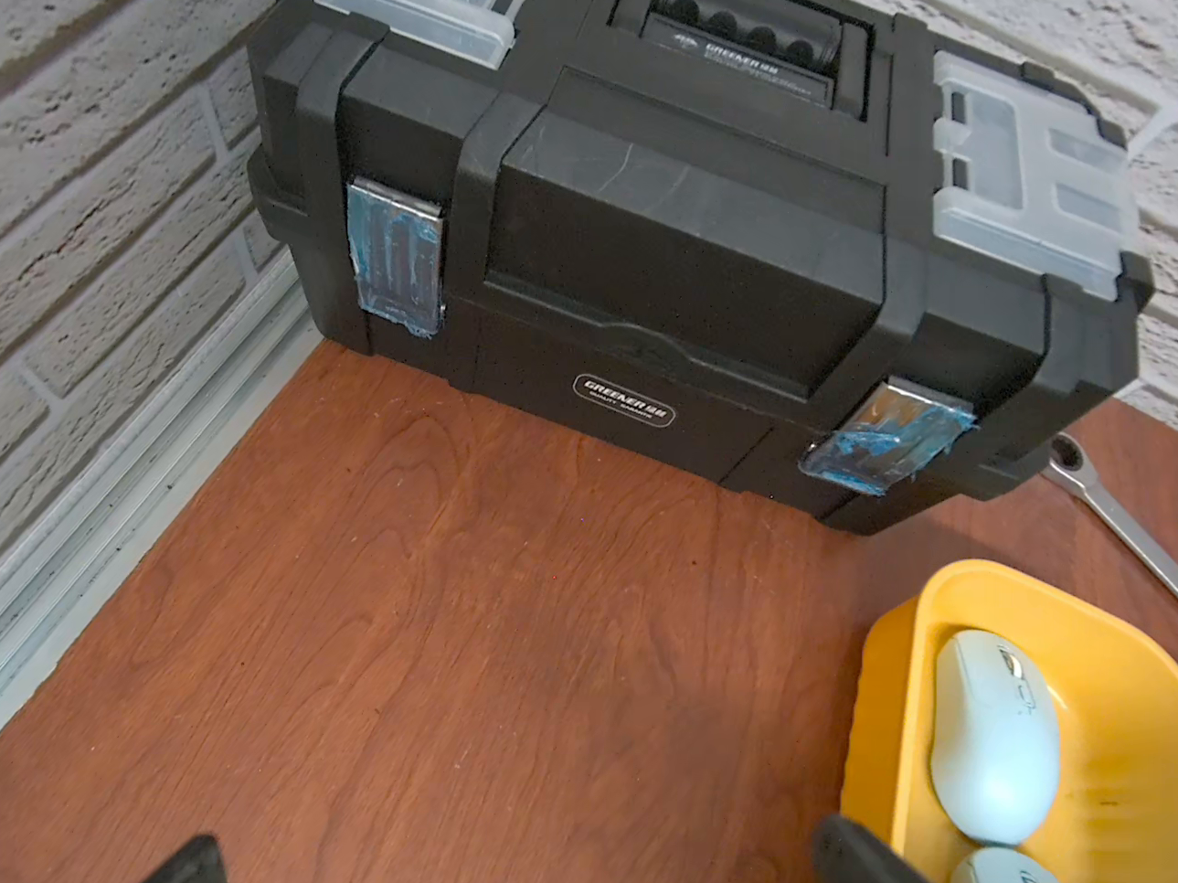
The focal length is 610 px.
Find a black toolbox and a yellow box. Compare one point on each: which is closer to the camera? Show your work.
Black toolbox: pixel (633, 184), depth ≈ 25.6 cm
Yellow box: pixel (1133, 835), depth ≈ 32.8 cm
Comparison: 25.6 < 32.8
Answer: black toolbox
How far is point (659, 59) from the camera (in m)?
0.276
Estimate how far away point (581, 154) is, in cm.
25.6
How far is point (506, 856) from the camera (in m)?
0.309
